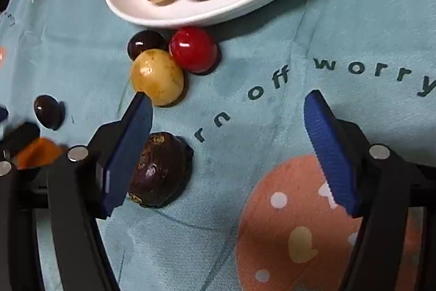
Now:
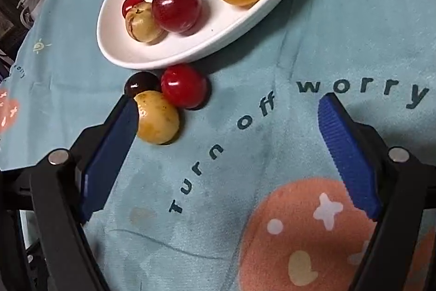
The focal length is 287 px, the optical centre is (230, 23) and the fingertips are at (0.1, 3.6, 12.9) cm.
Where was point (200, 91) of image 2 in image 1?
[210, 57]
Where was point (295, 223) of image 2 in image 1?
[299, 198]
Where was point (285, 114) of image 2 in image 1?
[298, 89]
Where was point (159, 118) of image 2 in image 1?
[165, 78]
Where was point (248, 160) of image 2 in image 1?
[257, 130]
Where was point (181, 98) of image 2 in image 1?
[189, 61]
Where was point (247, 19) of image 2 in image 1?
out of view
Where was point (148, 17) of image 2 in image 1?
out of view
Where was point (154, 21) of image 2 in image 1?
out of view
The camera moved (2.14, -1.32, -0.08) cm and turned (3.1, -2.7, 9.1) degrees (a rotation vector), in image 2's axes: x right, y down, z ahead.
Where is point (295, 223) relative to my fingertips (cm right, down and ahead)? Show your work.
In image 1: (299, 198)
Lens distortion: large, but it mostly cancels out here
Corrected for the turn = (299, 198) rotated by (-3.1, 2.7, -9.1) degrees = (346, 208)
Disparity in x = 346 - 295 = 51 px
Pixels from centre = 346 - 230 = 116 px
Depth = (focal length · move right - pixels from centre · move ahead) / disparity = (287 · 2.14 - 116 · (-0.08)) / 51 = (614.18 - (-9.28)) / 51 = 623.46 / 51 = 12.2 cm
Right of the camera ≈ 3.4 cm
Down from the camera ≈ 10.6 cm
Offset = (right, down, depth) - fingertips = (3.4, 10.6, 12.2) - (0.1, 3.6, 12.9) = (3.3, 7.0, -0.7) cm
Between the fingers? no
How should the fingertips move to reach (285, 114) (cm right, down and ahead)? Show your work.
In image 1: (298, 89)
Lens distortion: small
Corrected for the turn = (298, 89) rotated by (-3.1, 2.7, -9.1) degrees = (325, 93)
Disparity in x = 325 - 285 = 40 px
Pixels from centre = 325 - 230 = 95 px
Depth = (focal length · move right - pixels from centre · move ahead) / disparity = (287 · 2.14 - 95 · (-0.08)) / 40 = (614.18 - (-7.6)) / 40 = 621.78 / 40 = 15.5 cm
Right of the camera ≈ 3.1 cm
Down from the camera ≈ 5.2 cm
Offset = (right, down, depth) - fingertips = (3.1, 5.2, 15.5) - (0.1, 3.6, 12.9) = (3.0, 1.6, 2.6) cm
Between the fingers? no
